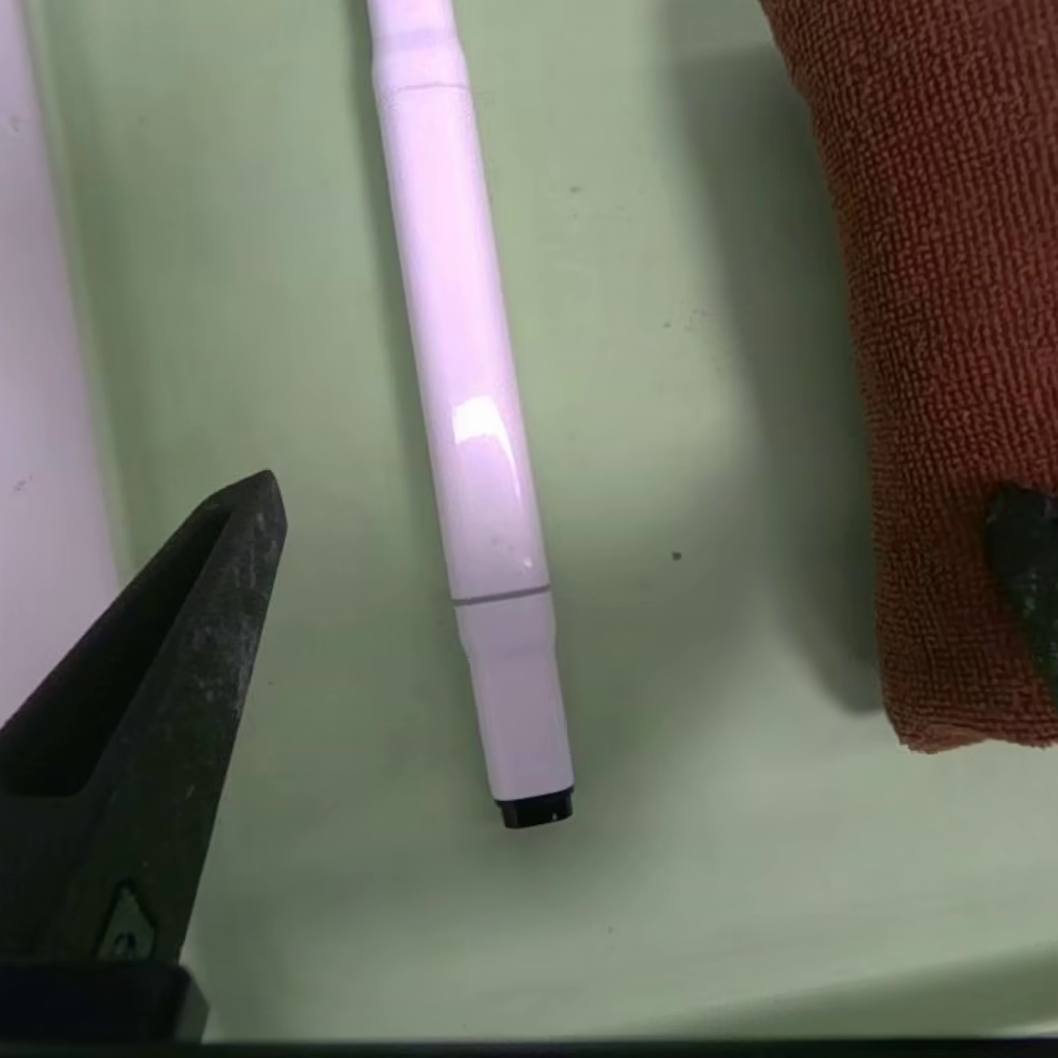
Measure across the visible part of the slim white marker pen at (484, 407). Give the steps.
True size ≈ 1.5 cm
Edge pixels: (425, 417), (518, 402)
Size in pixels = sqrt((518 - 425)^2 + (417 - 402)^2) = 94 px
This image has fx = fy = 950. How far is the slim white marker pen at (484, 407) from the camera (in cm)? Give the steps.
Depth = focal length * true size / size in pixels = 950 * 1.5 / 94 = 15.2 cm
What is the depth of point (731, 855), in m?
0.162
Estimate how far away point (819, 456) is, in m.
0.163
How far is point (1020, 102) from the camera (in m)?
0.113
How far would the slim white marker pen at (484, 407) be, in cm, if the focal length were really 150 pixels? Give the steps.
Depth = focal length * true size / size in pixels = 150 * 1.5 / 94 = 2.4 cm
